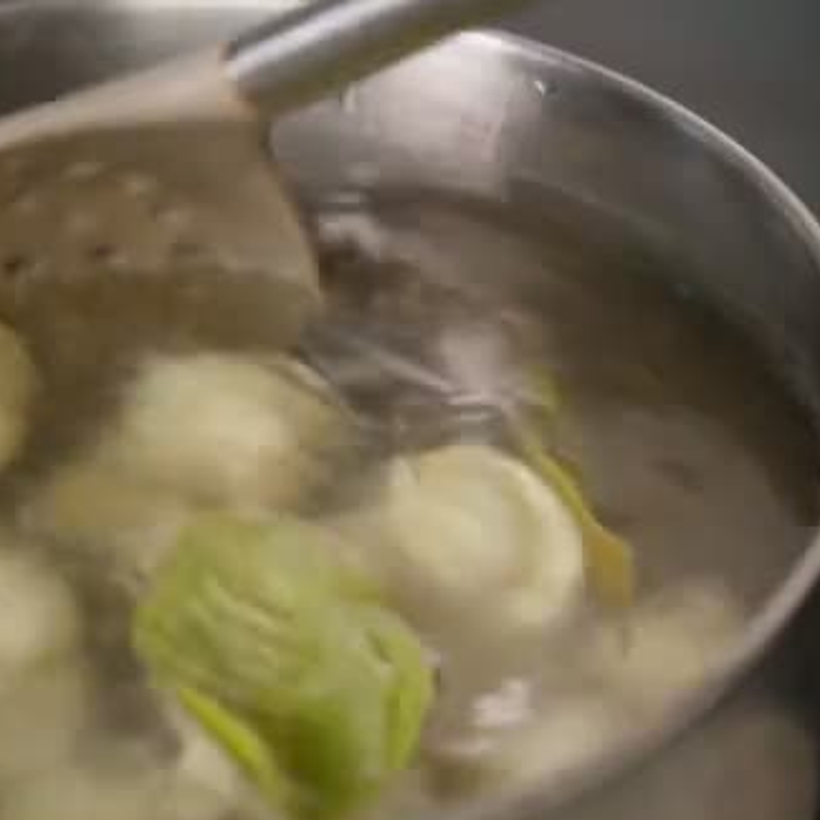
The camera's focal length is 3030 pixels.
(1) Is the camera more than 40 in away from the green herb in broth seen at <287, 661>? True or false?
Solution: False
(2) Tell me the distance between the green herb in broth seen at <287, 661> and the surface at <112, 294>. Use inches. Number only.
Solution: 4.8
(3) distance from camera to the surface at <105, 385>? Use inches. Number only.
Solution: 21.5
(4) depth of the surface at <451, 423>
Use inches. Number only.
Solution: 21.1
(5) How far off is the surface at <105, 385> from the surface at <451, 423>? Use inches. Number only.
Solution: 2.5
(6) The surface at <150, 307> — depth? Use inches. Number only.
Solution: 22.0
